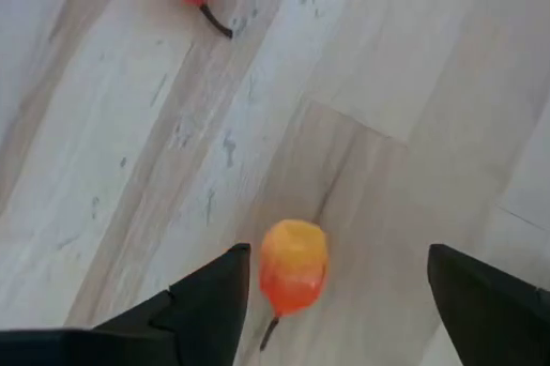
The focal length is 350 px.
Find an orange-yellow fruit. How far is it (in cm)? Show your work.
Pixel: (293, 265)
Opposite edges: (259, 285), (324, 285)
Span in pixels = 324 − 259 = 65 px
Actual span ≈ 2.3 cm
Depth = focal length × actual span ÷ span in pixels = 350 × 2.3 ÷ 65 = 12.4 cm
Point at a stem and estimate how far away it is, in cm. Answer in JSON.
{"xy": [213, 20], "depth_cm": 13.3}
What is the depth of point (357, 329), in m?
0.146
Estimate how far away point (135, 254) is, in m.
0.137
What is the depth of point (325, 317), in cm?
14.4
